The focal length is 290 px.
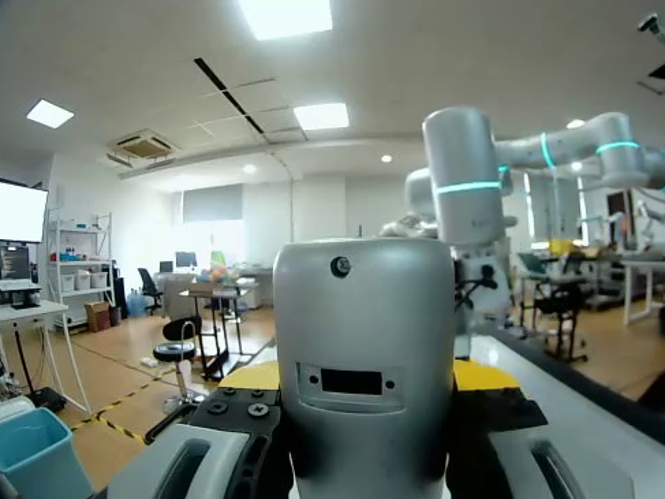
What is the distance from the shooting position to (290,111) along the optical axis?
3.073 meters

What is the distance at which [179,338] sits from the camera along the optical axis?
1.505 metres

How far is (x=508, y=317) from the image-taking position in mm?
2098

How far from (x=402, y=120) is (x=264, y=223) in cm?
291.0

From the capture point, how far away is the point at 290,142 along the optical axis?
3.968 meters

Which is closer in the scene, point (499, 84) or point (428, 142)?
point (428, 142)

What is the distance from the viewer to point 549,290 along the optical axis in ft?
7.819

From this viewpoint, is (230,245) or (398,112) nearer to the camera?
(398,112)

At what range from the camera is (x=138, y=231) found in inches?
180.01

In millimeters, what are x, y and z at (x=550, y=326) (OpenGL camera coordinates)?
(2279, -857, -2357)

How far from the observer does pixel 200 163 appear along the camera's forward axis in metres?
4.124

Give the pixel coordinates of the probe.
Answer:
(366, 419)

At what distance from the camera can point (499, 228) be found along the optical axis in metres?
0.333

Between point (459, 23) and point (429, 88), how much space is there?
102.9 centimetres

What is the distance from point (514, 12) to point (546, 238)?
3812mm

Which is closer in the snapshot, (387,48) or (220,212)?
(387,48)

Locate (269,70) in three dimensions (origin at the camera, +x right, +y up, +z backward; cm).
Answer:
(-62.4, 159.3, -221.9)

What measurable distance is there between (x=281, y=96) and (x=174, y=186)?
11.483 ft
